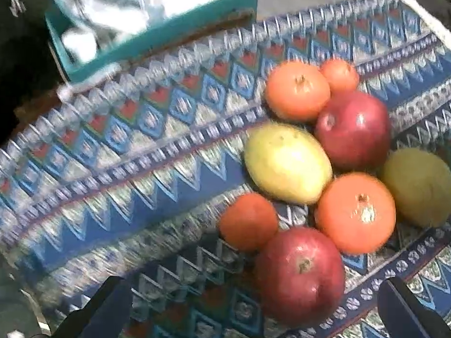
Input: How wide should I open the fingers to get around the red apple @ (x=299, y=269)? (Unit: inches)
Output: 2.4 inches
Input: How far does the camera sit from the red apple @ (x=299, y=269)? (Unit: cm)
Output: 18.9 centimetres
